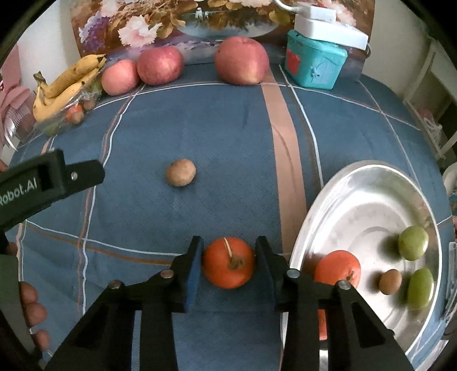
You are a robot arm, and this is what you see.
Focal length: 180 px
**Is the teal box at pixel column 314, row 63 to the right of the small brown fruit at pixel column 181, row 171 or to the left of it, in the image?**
Right.

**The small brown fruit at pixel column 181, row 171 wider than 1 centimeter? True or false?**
True.

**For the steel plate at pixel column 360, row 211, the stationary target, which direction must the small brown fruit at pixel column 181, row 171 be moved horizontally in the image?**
Right.

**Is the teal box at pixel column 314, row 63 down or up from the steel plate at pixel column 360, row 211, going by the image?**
Up.

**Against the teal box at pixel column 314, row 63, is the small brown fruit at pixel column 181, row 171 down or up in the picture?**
Down.

